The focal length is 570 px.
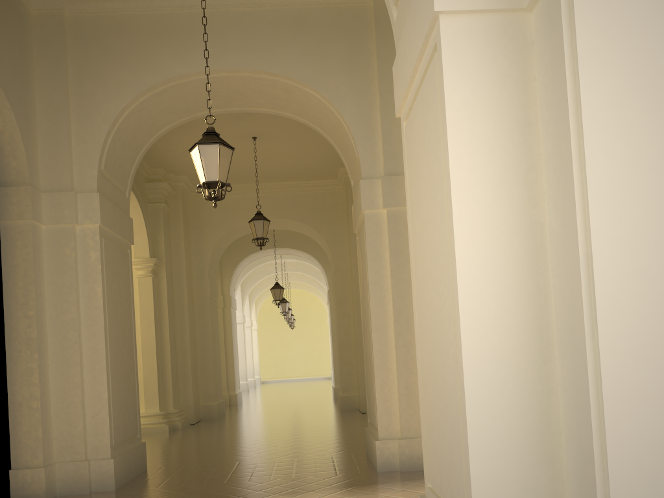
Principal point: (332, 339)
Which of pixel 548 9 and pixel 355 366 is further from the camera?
pixel 355 366

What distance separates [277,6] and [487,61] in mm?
5643

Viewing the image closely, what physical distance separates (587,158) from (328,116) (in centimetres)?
606

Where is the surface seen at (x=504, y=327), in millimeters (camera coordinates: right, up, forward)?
(996, 68, 3286)

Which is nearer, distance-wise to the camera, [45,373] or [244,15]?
[45,373]

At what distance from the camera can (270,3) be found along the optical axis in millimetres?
7805

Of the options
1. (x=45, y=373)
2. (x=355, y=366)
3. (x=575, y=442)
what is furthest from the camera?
(x=355, y=366)

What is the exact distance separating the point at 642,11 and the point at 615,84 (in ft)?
1.37

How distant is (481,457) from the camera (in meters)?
3.26

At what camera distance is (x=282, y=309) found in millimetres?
24031

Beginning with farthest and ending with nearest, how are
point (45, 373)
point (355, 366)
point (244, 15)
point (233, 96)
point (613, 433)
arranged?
point (355, 366) → point (233, 96) → point (244, 15) → point (45, 373) → point (613, 433)

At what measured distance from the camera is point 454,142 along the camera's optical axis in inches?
130

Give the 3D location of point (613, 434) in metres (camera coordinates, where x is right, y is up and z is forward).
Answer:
(1.43, -0.48, 2.89)

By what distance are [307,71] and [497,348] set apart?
605 centimetres

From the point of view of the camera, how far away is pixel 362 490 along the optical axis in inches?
264

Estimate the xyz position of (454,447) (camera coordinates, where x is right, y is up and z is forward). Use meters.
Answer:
(0.77, -0.68, 3.57)

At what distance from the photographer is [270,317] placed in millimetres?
42813

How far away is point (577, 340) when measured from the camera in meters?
3.02

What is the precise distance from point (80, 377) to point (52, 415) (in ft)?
2.02

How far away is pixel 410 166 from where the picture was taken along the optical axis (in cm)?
443

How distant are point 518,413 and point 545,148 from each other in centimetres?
154

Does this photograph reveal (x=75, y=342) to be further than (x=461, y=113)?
Yes

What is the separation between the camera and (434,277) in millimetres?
3841
